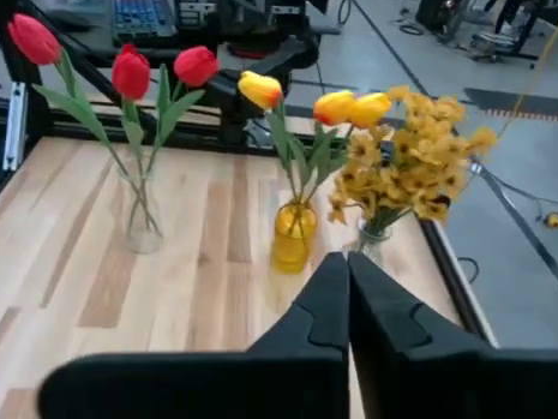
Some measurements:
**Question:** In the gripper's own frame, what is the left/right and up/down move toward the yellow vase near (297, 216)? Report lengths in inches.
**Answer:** 1.1 to the left / 6.1 down

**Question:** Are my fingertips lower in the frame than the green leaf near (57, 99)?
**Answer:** yes

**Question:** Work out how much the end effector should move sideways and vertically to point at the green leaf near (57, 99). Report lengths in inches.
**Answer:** 11.2 to the left / 0.7 up

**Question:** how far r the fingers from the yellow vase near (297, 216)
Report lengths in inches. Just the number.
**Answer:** 17.7

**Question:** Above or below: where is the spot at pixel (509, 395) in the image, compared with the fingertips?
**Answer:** below

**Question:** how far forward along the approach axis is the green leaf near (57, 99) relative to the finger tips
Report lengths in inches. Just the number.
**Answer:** 13.1

